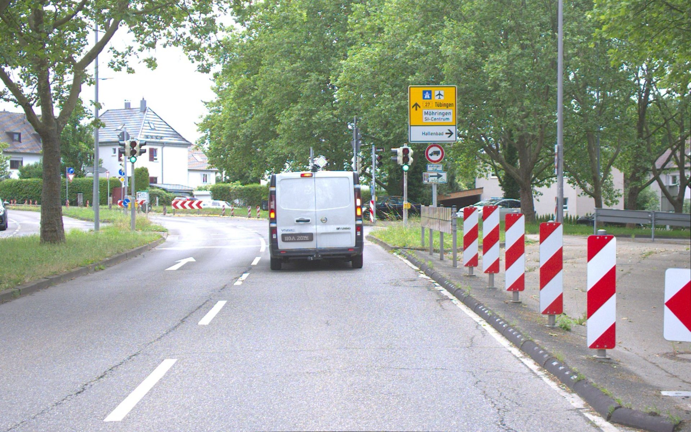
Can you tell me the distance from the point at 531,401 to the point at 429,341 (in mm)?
3571

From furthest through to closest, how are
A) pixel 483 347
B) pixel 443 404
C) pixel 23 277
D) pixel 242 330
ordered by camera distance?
pixel 23 277 > pixel 242 330 > pixel 483 347 > pixel 443 404

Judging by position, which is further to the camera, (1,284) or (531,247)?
(1,284)

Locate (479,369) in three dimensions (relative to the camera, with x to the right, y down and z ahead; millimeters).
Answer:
(1195, 1374, 10842)

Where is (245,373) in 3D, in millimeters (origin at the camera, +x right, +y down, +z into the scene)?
(-845, 1387, 10630)

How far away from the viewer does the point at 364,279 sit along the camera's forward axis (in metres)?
21.5

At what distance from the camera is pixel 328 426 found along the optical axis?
8185 mm

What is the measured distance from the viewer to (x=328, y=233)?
23359mm

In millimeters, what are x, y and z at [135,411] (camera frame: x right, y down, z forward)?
(-1505, 1435, 8927)

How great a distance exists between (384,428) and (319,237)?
1525cm

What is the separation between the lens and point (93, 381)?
10240mm

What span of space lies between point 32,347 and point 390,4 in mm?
59918

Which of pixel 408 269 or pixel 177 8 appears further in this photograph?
pixel 177 8

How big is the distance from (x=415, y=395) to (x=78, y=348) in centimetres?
457

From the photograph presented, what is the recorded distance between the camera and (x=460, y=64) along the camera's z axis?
174 feet

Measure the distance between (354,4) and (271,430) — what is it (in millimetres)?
65384

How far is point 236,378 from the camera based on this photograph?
1041 cm

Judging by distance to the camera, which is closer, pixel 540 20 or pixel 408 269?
pixel 408 269

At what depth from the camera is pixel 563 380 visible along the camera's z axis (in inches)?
407

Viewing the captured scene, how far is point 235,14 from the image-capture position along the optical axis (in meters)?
31.9

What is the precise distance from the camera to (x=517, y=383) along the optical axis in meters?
10.1

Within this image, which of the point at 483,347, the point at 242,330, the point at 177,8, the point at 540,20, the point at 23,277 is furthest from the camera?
the point at 540,20

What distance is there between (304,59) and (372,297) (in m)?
57.5
